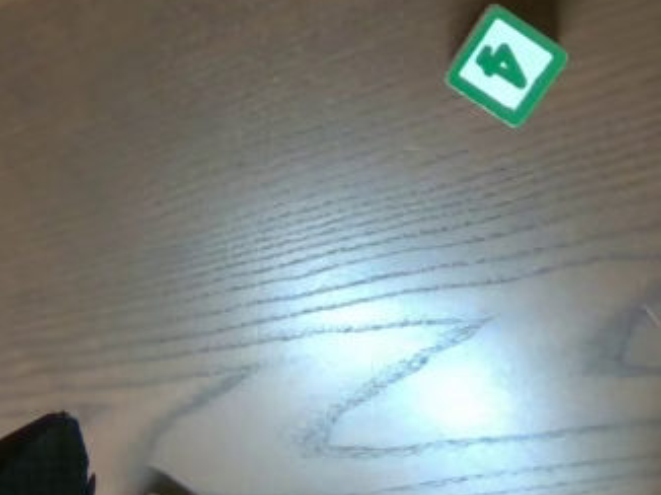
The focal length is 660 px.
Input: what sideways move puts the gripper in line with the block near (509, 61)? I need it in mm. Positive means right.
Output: 35
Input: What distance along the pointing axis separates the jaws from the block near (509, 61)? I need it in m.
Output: 0.143
